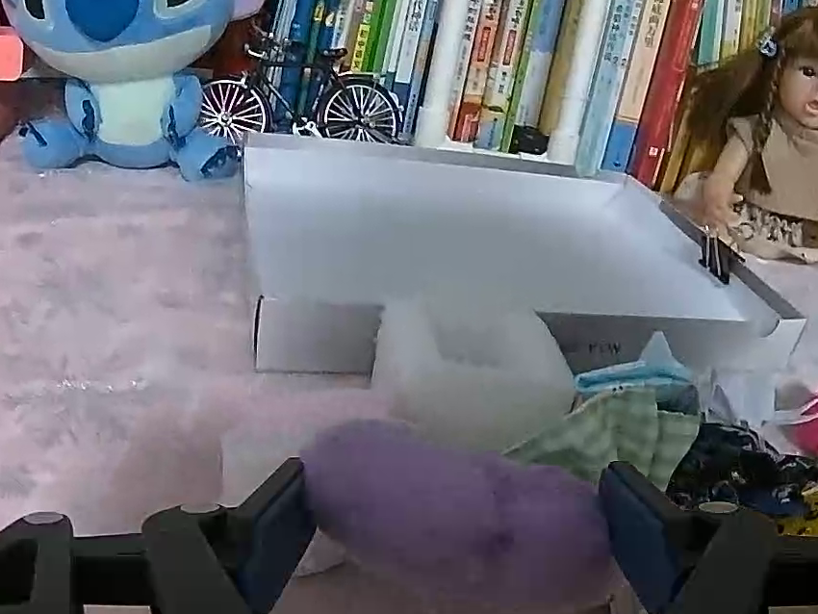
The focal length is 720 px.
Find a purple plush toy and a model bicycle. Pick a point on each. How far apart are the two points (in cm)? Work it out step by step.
Purple plush toy: at (497, 529), depth ≈ 13.1 cm
Model bicycle: at (352, 104), depth ≈ 54.4 cm
Offset in the image plane ≈ 21.7 cm
Depth offset = 54.4 − 13.1 = 41.3 cm
Distance = √(offset in the image plane² + depth offset²) = √(21.7² + 41.3²) = 46.7 cm
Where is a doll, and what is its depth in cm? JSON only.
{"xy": [791, 121], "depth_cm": 53.2}
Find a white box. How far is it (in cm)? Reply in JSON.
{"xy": [352, 225], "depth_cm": 42.3}
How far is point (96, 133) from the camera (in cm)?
41.6
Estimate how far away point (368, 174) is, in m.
0.48
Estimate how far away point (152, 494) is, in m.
0.21
